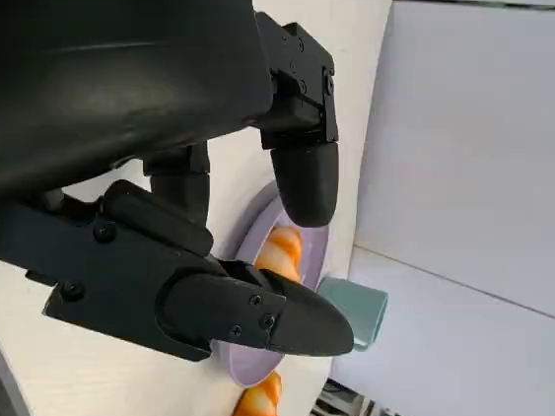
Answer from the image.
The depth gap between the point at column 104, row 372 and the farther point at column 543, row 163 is 26.5 cm.
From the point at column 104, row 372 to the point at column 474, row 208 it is 51.4 cm.
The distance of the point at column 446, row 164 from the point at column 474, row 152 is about 4.1 cm.
